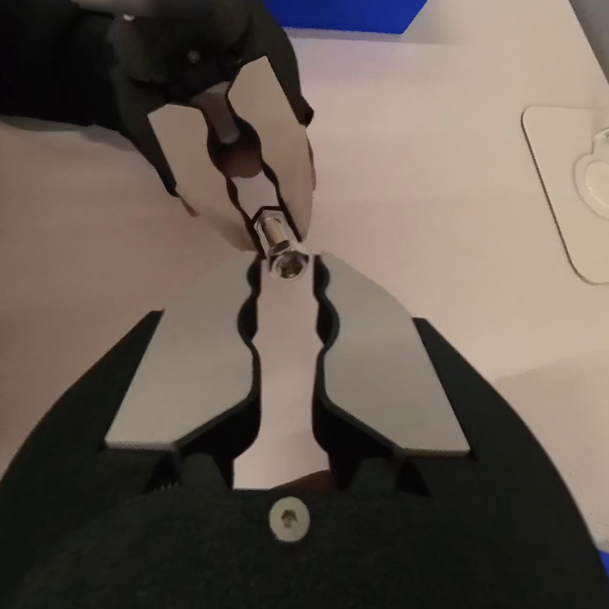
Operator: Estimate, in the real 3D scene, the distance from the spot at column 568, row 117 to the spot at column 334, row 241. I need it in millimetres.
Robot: ~368 mm
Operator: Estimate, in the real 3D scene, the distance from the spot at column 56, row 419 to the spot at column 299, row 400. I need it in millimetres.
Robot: ~221 mm
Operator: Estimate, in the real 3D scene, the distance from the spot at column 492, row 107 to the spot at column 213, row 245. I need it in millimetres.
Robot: ~368 mm
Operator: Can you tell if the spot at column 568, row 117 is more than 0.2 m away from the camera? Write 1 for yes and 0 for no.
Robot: 1
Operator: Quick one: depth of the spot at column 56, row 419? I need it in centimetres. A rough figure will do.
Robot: ~6 cm
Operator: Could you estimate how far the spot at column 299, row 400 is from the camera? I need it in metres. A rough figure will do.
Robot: ~0.28 m
